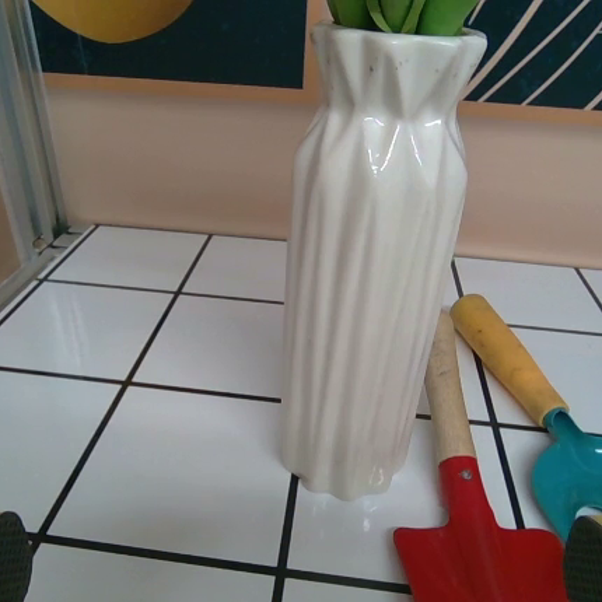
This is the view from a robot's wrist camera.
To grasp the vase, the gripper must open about 5.6 centimetres.
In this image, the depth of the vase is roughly 16.3 centimetres.
